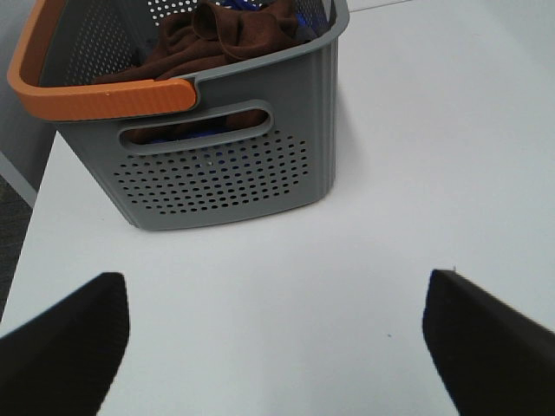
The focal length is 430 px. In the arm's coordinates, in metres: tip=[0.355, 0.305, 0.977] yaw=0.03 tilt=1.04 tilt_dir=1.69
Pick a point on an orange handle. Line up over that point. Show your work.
Orange handle: pixel (96, 96)
Where the gripper would land: below the image
Offset right in the image ≈ -0.133 m
Offset up in the image ≈ 0.184 m
Image right, in the arm's axes = (cos(yaw), sin(yaw)) = (cos(0.03), sin(0.03)) = (1.000, 0.030)
Image up, in the arm's axes = (-sin(yaw), cos(yaw)) = (-0.030, 1.000)
Move = offset right × image right + offset up × image up = -0.133 × (1.000, 0.030) + 0.184 × (-0.030, 1.000) = (-0.139, 0.180) m
Target = tip + move = (0.355, 0.305) + (-0.139, 0.180) = (0.216, 0.485) m
Length of the move = √((-0.139)² + 0.180²) = 0.227 m
Already lined up (within 0.02 m)? 0.227 ≥ 0.02, so no
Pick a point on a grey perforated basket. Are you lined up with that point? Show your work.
Grey perforated basket: pixel (218, 173)
Where the gripper would land: below the image
Offset right in the image ≈ -0.071 m
Offset up in the image ≈ 0.194 m
Image right, in the arm's axes = (cos(yaw), sin(yaw)) = (cos(0.03), sin(0.03)) = (1.000, 0.030)
Image up, in the arm's axes = (-sin(yaw), cos(yaw)) = (-0.030, 1.000)
Move = offset right × image right + offset up × image up = -0.071 × (1.000, 0.030) + 0.194 × (-0.030, 1.000) = (-0.077, 0.192) m
Target = tip + move = (0.355, 0.305) + (-0.077, 0.192) = (0.278, 0.497) m
Length of the move = √((-0.077)² + 0.192²) = 0.207 m
Lined up (within 0.02 m)? 0.207 ≥ 0.02, so no
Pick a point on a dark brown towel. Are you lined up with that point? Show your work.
Dark brown towel: pixel (218, 39)
Where the gripper would land: below the image
Offset right in the image ≈ -0.081 m
Offset up in the image ≈ 0.369 m
Image right, in the arm's axes = (cos(yaw), sin(yaw)) = (cos(0.03), sin(0.03)) = (1.000, 0.030)
Image up, in the arm's axes = (-sin(yaw), cos(yaw)) = (-0.030, 1.000)
Move = offset right × image right + offset up × image up = -0.081 × (1.000, 0.030) + 0.369 × (-0.030, 1.000) = (-0.092, 0.367) m
Target = tip + move = (0.355, 0.305) + (-0.092, 0.367) = (0.263, 0.672) m
Length of the move = √((-0.092)² + 0.367²) = 0.378 m
Lined up (within 0.02 m)? 0.378 ≥ 0.02, so no
